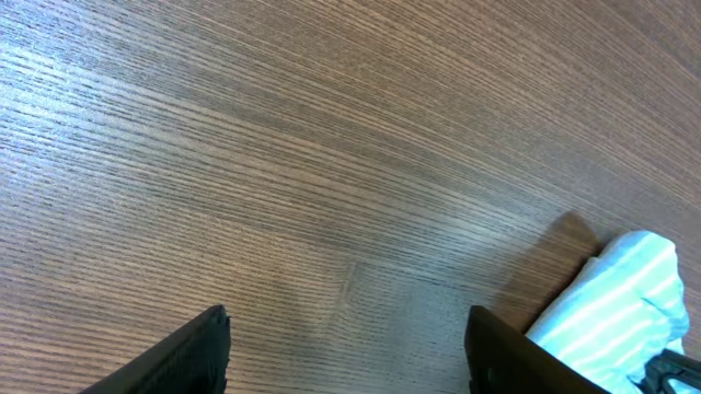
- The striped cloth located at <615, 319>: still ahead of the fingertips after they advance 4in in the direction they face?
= No.
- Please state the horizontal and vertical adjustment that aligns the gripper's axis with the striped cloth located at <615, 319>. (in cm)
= right by 14.0; down by 6.8
